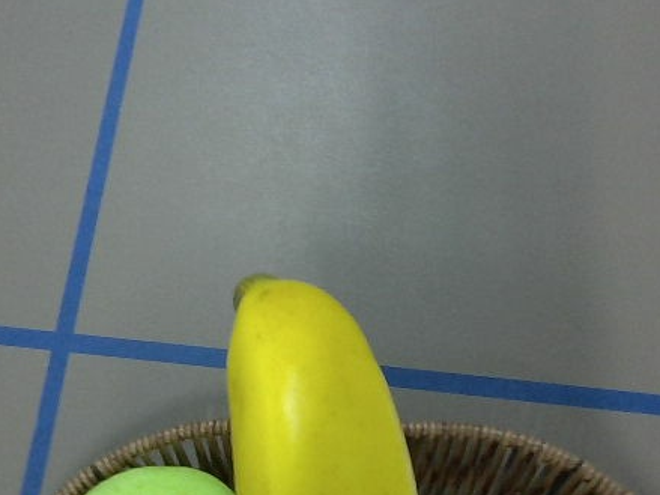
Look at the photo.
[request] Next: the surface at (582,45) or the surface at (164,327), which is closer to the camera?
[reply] the surface at (164,327)
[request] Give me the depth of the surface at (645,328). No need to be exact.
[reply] 363 millimetres
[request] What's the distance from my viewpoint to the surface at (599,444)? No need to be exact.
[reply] 343 millimetres
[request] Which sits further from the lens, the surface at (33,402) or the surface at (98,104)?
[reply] the surface at (98,104)
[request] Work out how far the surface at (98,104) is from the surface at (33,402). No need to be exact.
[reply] 176 millimetres
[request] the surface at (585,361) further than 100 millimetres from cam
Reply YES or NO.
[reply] YES
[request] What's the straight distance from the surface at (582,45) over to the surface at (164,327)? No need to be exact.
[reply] 290 millimetres
